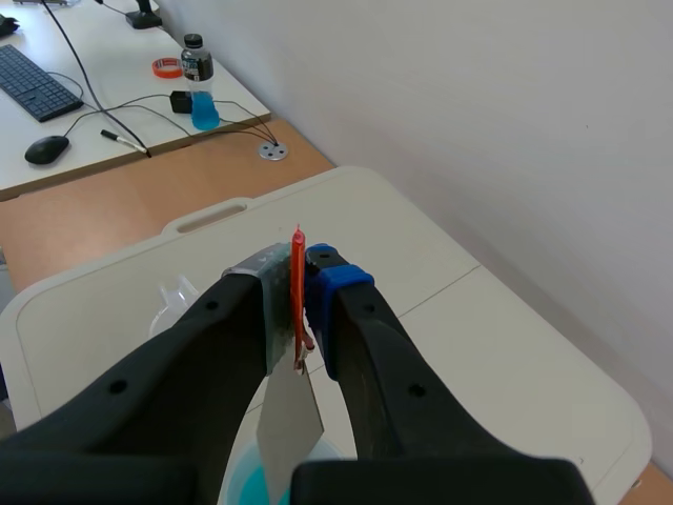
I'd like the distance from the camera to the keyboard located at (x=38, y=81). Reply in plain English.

Roughly 107.4 cm from the viewpoint.

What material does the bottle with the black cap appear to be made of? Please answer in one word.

Plastic

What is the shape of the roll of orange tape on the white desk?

The roll of orange tape is ring-shaped.

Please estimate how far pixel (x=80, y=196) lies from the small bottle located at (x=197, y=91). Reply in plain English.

Best guess: 36.6 cm.

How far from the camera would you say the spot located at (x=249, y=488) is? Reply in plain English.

Around 34.9 cm.

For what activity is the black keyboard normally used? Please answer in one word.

Typing

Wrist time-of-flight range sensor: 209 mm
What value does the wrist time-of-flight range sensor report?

The wrist time-of-flight range sensor reports 209 mm.

